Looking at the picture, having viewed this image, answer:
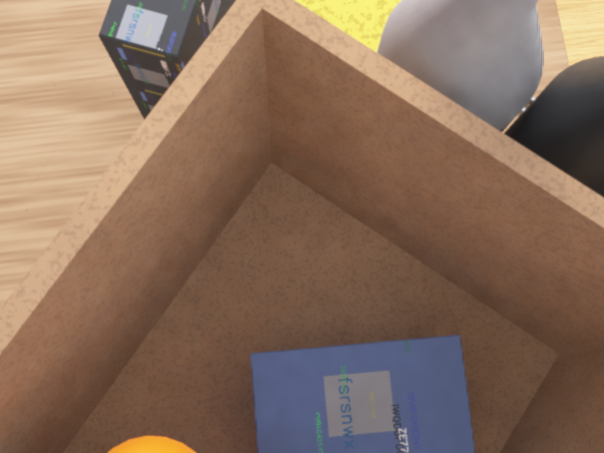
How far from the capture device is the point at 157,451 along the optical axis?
0.951 ft

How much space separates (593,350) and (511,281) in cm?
7.4

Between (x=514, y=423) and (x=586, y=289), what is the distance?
0.531 ft

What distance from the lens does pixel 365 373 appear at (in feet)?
1.36

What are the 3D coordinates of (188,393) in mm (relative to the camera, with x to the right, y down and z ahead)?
(-76, 111, 474)

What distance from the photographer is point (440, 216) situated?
1.270 ft

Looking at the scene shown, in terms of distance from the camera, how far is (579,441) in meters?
0.37

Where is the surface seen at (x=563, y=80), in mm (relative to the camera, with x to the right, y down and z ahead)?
(117, -65, 319)

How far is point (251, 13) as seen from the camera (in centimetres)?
29.5

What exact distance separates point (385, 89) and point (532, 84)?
74mm

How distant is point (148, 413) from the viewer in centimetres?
47.0

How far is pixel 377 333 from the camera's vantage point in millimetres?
485

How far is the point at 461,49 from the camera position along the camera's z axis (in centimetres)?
28.8

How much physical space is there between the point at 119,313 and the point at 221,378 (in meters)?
0.12

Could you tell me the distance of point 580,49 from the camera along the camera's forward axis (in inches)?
57.02

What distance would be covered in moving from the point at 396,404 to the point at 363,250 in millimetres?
123

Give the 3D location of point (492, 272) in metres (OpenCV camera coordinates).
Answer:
(0.111, 0.027, 0.417)
